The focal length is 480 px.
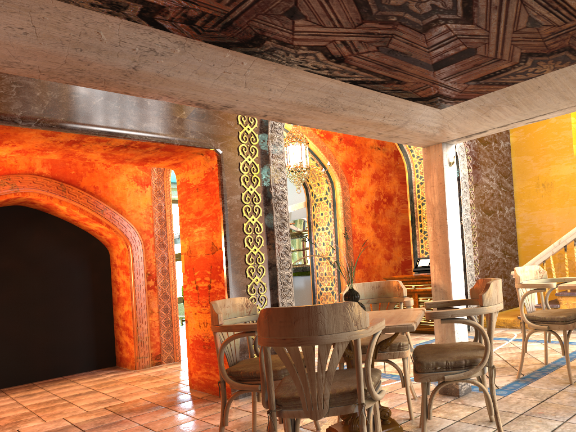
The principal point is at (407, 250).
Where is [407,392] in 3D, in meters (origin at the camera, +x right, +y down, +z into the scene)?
(0.06, 1.22, 4.11)

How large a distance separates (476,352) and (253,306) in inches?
75.9

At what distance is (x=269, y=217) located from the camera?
5.61 metres

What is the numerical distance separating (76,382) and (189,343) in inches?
94.8

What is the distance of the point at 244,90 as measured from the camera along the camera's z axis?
2.90 metres

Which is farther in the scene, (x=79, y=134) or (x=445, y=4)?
(x=79, y=134)

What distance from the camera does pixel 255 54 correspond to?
2622 millimetres

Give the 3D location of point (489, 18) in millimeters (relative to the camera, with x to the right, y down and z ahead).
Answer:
(414, -1177, 2430)

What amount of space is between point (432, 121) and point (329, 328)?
2213mm

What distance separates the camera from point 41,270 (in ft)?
23.7

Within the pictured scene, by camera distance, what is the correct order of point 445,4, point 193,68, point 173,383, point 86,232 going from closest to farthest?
point 445,4, point 193,68, point 173,383, point 86,232

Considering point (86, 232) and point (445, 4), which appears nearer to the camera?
point (445, 4)

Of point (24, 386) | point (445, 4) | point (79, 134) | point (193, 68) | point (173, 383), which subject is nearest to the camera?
point (445, 4)

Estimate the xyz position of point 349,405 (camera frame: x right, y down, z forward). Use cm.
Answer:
(-29, 88, 271)

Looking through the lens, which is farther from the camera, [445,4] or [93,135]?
[93,135]

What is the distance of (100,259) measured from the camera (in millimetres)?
7821

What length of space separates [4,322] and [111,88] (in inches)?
242

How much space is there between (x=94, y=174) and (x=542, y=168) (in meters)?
7.75

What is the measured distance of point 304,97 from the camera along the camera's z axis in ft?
10.3

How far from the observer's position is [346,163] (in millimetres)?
10846

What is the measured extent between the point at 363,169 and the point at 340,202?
1.15 meters

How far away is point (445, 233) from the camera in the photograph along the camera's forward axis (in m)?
4.65

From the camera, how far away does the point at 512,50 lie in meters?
2.86
